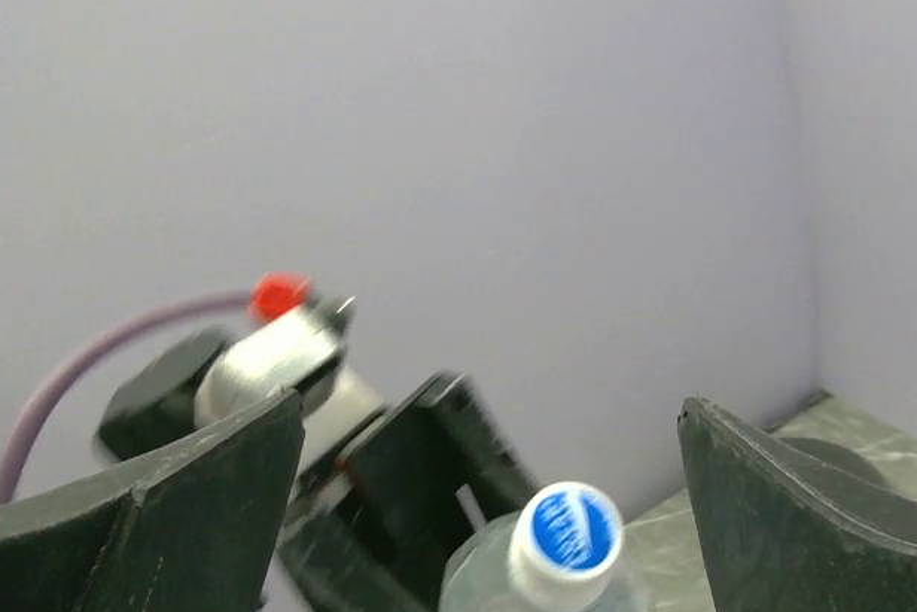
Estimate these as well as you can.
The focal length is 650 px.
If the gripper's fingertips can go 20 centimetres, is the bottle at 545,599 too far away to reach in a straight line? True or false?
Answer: False
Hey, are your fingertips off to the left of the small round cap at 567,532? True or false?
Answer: True
